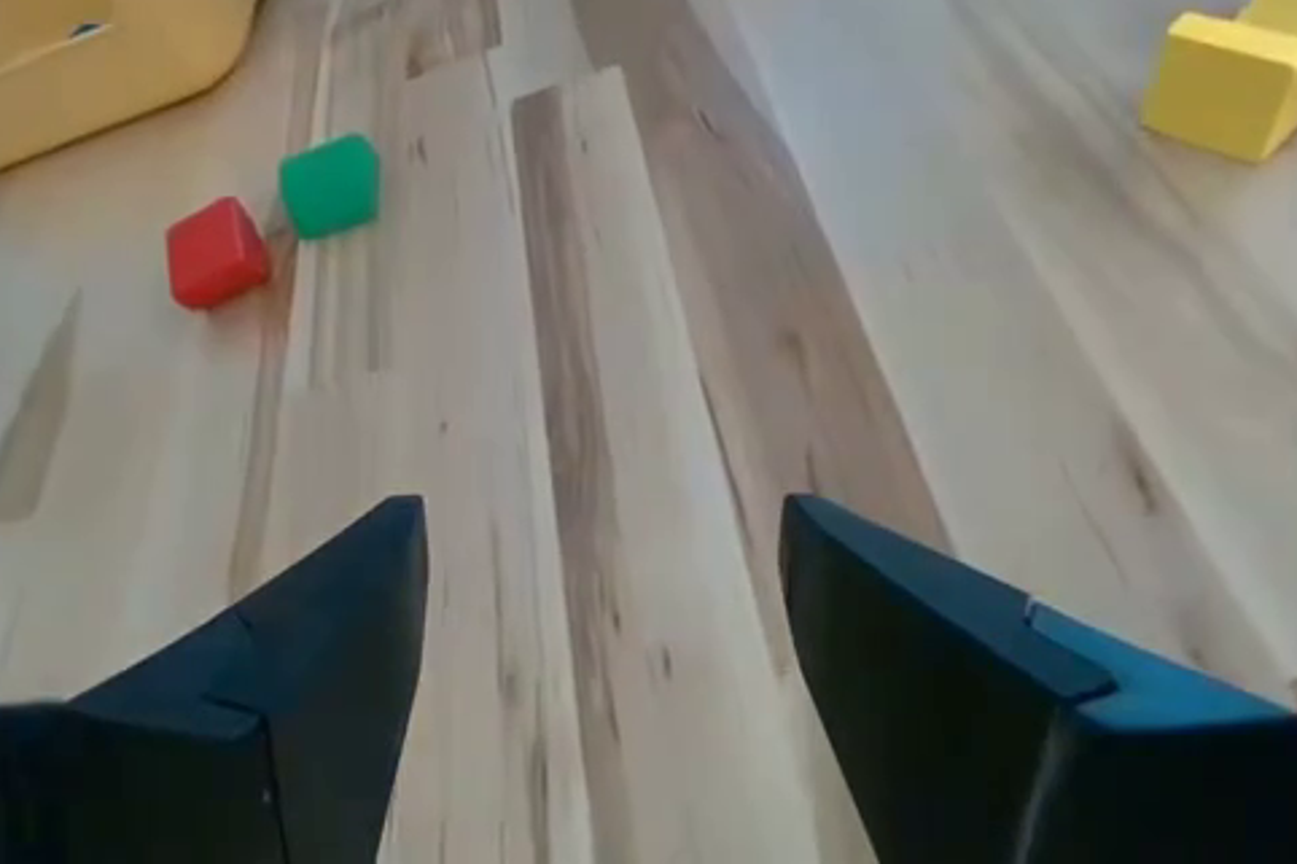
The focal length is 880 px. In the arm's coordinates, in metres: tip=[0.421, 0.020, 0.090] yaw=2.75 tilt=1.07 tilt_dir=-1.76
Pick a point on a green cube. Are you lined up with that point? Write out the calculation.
Green cube: pixel (329, 181)
Spot straight below the gripper: (742, 747)
Offset right in the picture ~ -0.116 m
Offset up in the picture ~ 0.202 m
Picture right, in the arm's axes = (cos(yaw), sin(yaw)) = (cos(2.75), sin(2.75)) = (-0.924, 0.382)
Picture up, in the arm's axes = (-sin(yaw), cos(yaw)) = (-0.382, -0.924)
Move = offset right * picture right + offset up * picture up = -0.116 * (-0.924, 0.382) + 0.202 * (-0.382, -0.924) = (0.030, -0.231) m
New position = tip + move = (0.421, 0.020) + (0.030, -0.231) = (0.451, -0.211) m
Distance to move = sqrt(0.030**2 + (-0.231)**2) = 0.233 m
Lined up (within 0.02 m)? 0.233 >= 0.02, so no
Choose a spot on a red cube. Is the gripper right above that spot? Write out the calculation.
Red cube: pixel (216, 251)
Spot straight below the gripper: (742, 747)
Offset right in the picture ~ -0.155 m
Offset up in the picture ~ 0.175 m
Picture right, in the arm's axes = (cos(yaw), sin(yaw)) = (cos(2.75), sin(2.75)) = (-0.924, 0.382)
Picture up, in the arm's axes = (-sin(yaw), cos(yaw)) = (-0.382, -0.924)
Move = offset right * picture right + offset up * picture up = -0.155 * (-0.924, 0.382) + 0.175 * (-0.382, -0.924) = (0.076, -0.221) m
New position = tip + move = (0.421, 0.020) + (0.076, -0.221) = (0.497, -0.201) m
Distance to move = sqrt(0.076**2 + (-0.221)**2) = 0.234 m
Lined up (within 0.02 m)? 0.234 >= 0.02, so no
